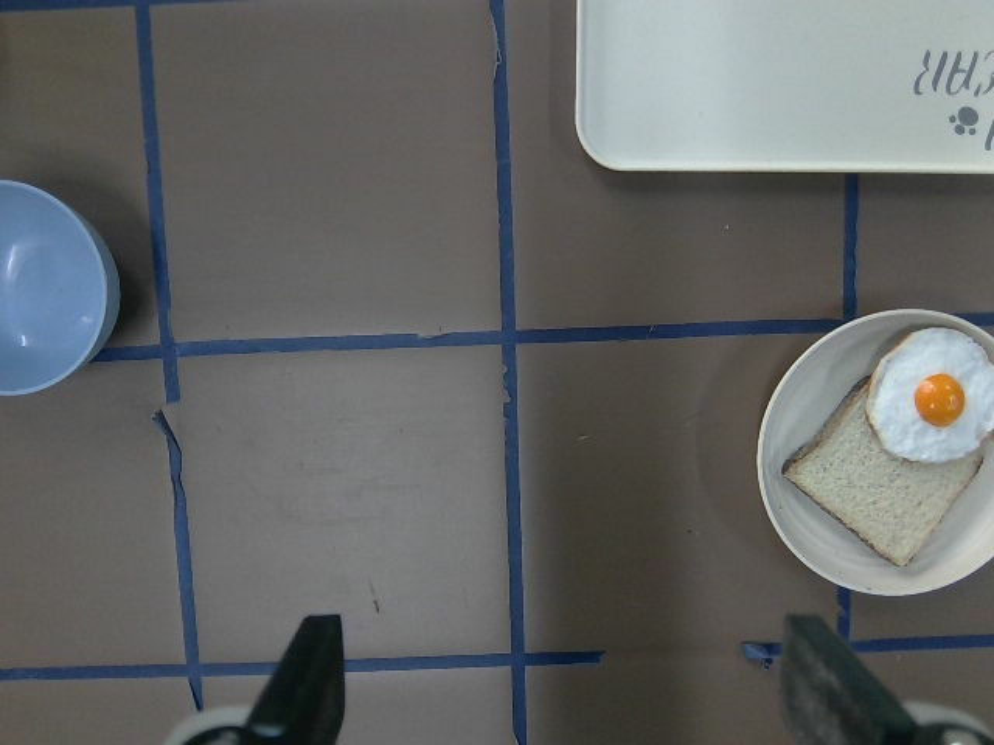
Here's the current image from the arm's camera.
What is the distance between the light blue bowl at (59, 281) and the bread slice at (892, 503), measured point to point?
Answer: 600 mm.
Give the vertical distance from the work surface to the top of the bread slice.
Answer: 23 mm.
